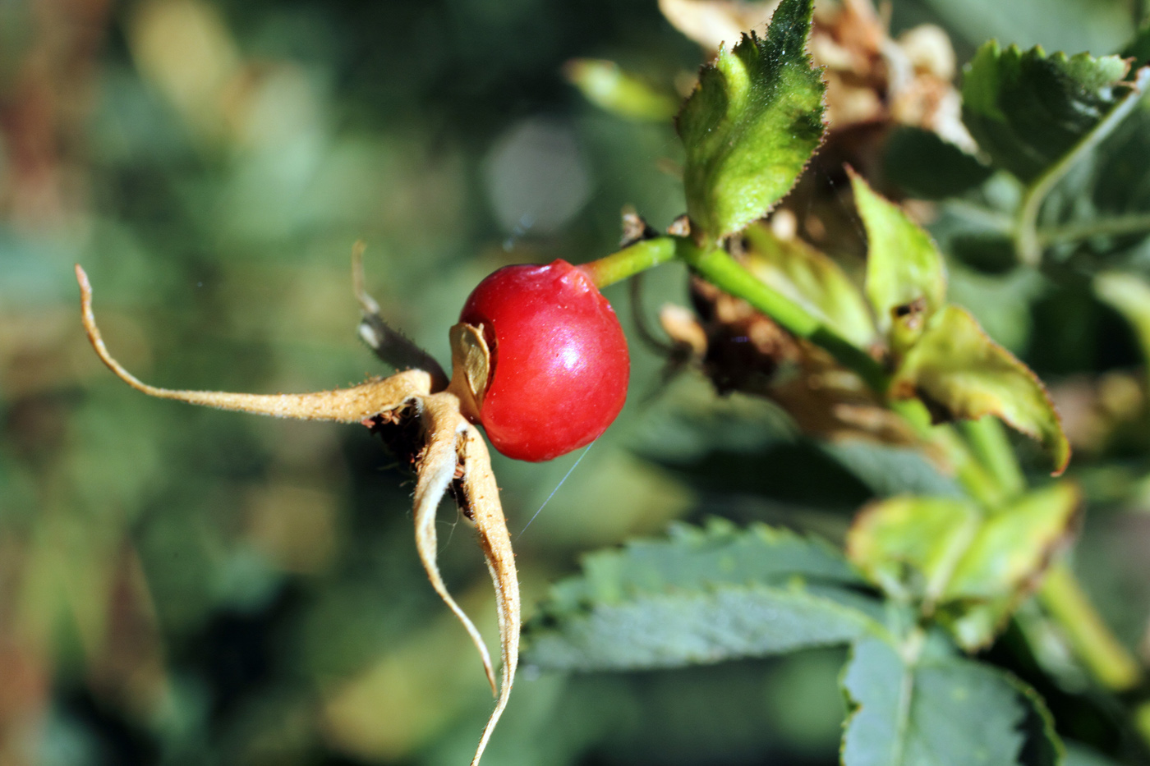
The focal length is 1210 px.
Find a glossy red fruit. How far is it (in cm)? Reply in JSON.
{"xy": [549, 359], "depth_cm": 7.0}
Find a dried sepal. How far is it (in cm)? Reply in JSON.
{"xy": [273, 403], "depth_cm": 7.3}
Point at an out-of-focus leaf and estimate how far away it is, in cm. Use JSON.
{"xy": [699, 602], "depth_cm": 9.0}
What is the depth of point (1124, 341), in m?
0.115
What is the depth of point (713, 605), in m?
0.089
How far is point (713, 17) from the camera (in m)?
0.100
